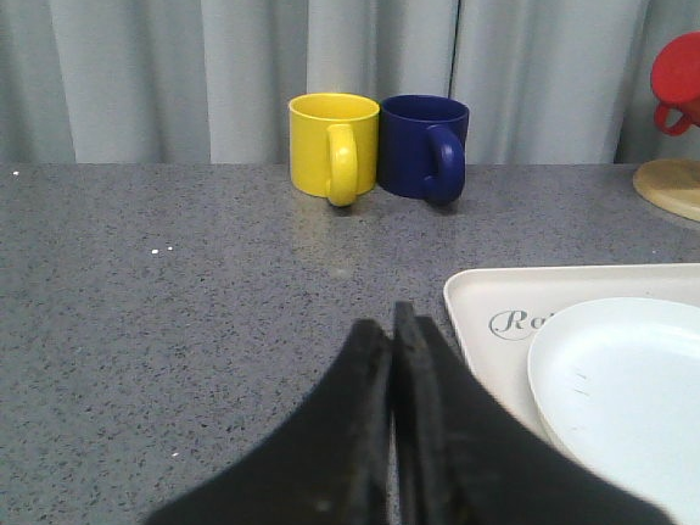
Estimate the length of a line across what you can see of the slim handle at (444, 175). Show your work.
Physical span ≈ 7.1 cm
Edge pixels: (444, 127), (444, 204)
Apparent span = 204 - 127 = 77 px
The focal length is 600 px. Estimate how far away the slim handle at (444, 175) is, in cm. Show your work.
Distance = focal length × physical span / apparent span = 600 × 7.1 / 77 = 55.3 cm
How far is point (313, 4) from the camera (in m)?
0.583
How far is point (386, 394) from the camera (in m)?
0.101
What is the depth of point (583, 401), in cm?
34.9
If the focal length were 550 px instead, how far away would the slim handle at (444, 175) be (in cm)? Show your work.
Distance = focal length × physical span / apparent span = 550 × 7.1 / 77 = 50.7 cm
